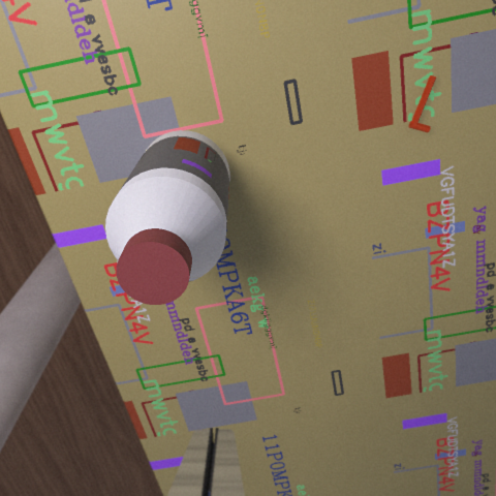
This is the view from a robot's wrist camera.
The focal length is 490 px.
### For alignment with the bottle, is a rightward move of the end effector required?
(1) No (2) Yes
(1)

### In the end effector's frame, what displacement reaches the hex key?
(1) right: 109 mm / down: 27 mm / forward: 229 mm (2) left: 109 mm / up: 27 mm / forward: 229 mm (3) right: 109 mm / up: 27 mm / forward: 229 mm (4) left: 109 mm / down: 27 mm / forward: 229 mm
(3)

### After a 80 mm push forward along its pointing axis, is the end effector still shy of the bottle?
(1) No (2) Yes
(2)

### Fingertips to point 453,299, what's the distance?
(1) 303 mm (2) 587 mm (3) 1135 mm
(1)

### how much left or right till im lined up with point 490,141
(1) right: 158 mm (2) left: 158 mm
(1)

